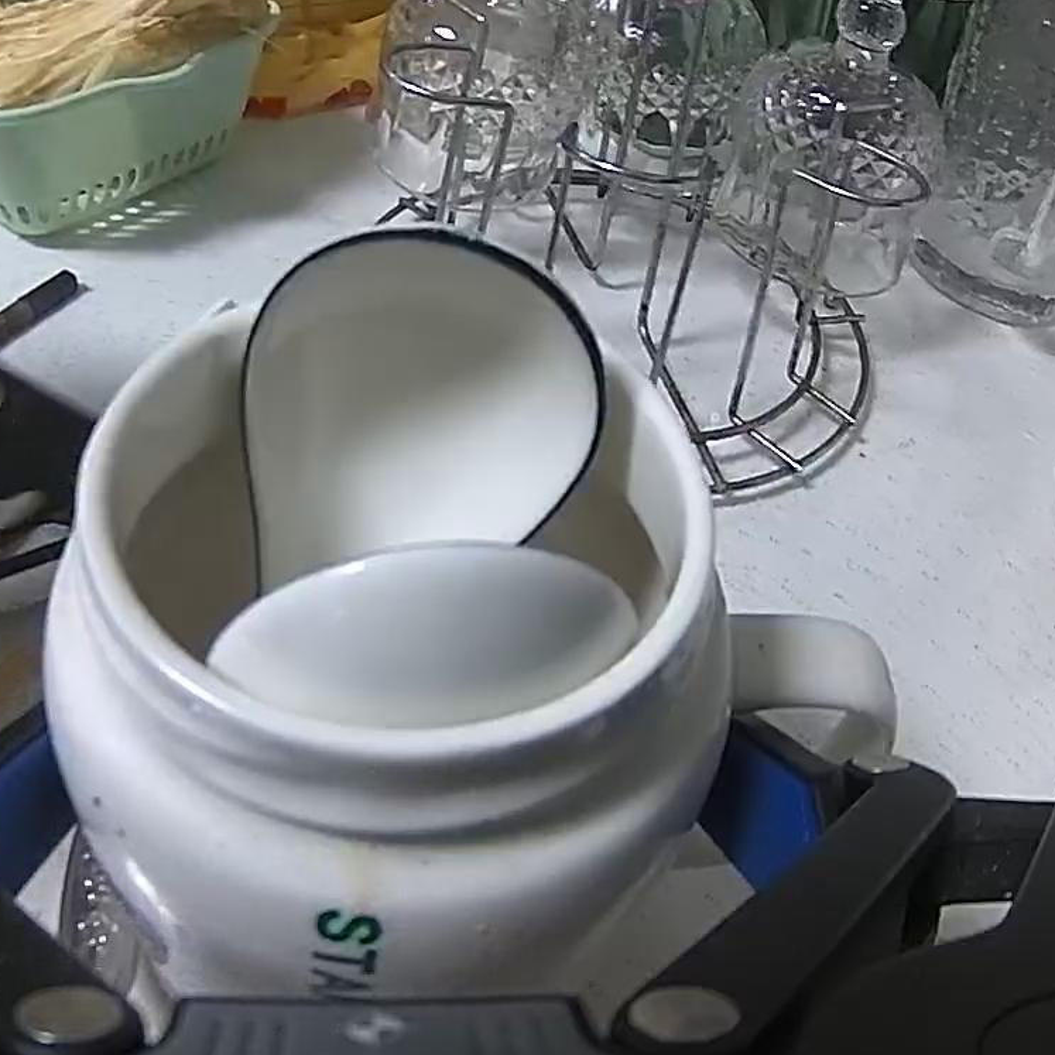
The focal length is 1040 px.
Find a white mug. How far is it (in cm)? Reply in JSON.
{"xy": [280, 855], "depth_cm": 8.9}
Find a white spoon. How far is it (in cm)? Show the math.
Location: (421, 382)
Edge pixels: (243, 428), (601, 358)
Size in the image = sqrt((601 - 243)^2 + (428 - 358)^2) = 365 px
True size: about 4.2 cm
Distance from the camera = focal length * true size / size in the image = 1040 * 4.2 / 365 = 12.0 cm
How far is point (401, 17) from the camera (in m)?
0.309
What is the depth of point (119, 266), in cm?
34.3
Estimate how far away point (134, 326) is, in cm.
32.0
